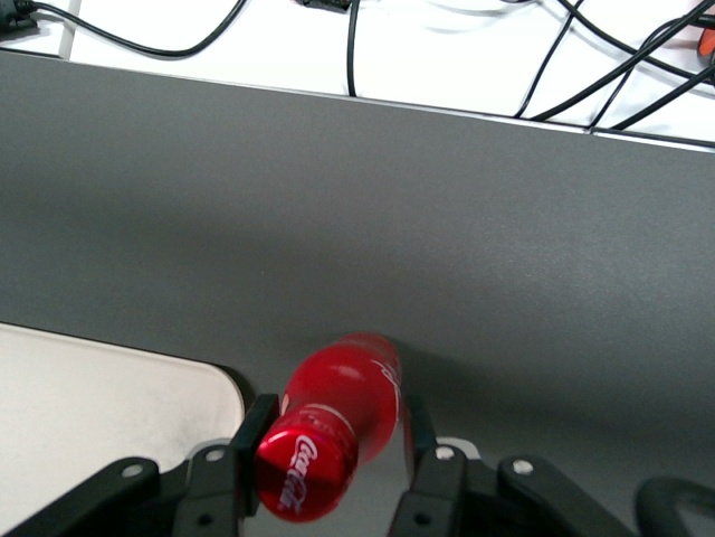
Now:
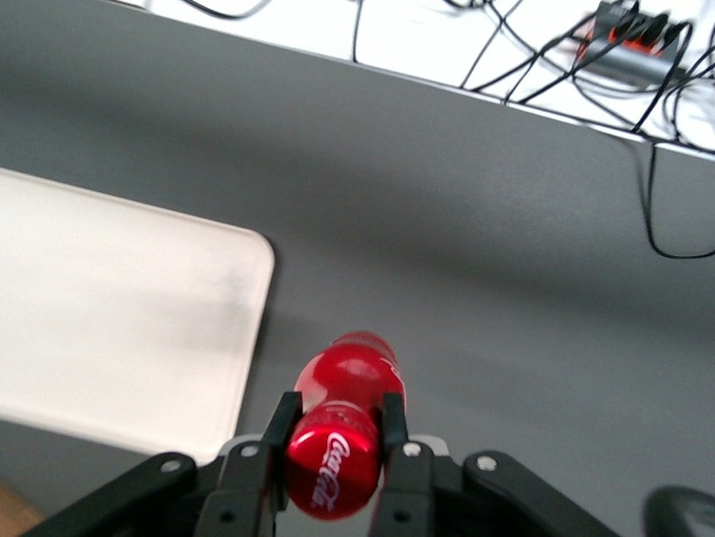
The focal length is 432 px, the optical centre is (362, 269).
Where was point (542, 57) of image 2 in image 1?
[645, 60]
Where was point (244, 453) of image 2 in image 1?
on the gripper
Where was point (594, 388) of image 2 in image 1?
out of view
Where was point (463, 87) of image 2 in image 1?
[522, 116]
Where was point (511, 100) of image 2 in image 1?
[600, 126]
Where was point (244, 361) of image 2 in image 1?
out of view
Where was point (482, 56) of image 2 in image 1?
[546, 67]
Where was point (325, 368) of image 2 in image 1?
moved
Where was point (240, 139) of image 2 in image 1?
[190, 223]
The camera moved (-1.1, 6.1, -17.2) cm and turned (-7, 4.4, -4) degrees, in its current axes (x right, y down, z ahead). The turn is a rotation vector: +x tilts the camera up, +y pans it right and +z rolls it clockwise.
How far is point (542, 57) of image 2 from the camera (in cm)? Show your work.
In image 1: (645, 60)
Lens distortion: small
With the camera's turn undone = (645, 60) rotated by (7, -4.4, 4) degrees = (632, 23)
Parallax in x = 632 − 542 = 90 px
Pixels from centre = 632 − 362 = 270 px
Depth = (focal length × move right − pixels from centre × move ahead) / parallax = (432 × (-1.1) − 270 × (-17.2)) / 90 = (-475.2 − (-4644)) / 90 = 4168.8 / 90 = 46.3 cm
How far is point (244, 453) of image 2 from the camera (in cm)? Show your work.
In image 1: it moves with the camera, so can't triangulate
Estimated depth ≈ 10.9 cm
